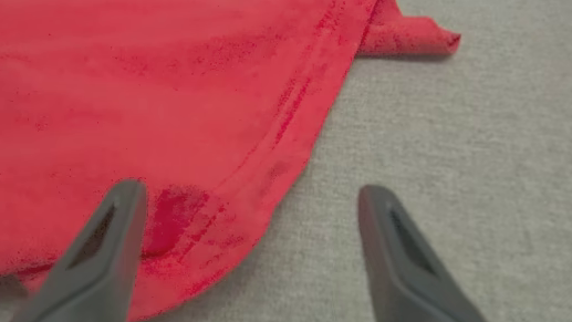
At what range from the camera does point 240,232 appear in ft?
0.478

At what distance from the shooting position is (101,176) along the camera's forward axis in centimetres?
15.5

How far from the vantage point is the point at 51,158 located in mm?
158

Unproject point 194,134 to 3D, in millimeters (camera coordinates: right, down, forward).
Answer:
(-30, -9, 174)

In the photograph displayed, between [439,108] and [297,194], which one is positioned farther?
[439,108]

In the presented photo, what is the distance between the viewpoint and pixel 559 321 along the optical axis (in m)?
0.140

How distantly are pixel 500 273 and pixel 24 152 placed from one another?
0.469 ft

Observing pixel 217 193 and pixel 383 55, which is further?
pixel 383 55

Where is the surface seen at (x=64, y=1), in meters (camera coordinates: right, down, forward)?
(-0.097, -0.070, 0.231)

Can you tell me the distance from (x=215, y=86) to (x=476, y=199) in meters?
0.098

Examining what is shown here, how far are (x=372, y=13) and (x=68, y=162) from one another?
0.138 meters

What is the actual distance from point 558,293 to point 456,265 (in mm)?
27

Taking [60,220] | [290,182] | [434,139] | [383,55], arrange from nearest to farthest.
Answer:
1. [60,220]
2. [290,182]
3. [434,139]
4. [383,55]

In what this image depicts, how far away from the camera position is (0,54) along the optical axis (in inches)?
7.44

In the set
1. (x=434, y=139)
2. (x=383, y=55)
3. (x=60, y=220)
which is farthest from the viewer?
(x=383, y=55)

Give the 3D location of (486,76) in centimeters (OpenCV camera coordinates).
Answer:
(7.9, -3.4, 21.8)

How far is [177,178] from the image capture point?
0.503ft

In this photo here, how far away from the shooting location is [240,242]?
0.144m

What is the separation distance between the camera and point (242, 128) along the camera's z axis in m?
0.180

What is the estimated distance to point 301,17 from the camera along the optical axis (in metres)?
0.224

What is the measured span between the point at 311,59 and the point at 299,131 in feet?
0.131

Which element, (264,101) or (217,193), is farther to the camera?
(264,101)

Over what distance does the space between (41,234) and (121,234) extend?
0.065m
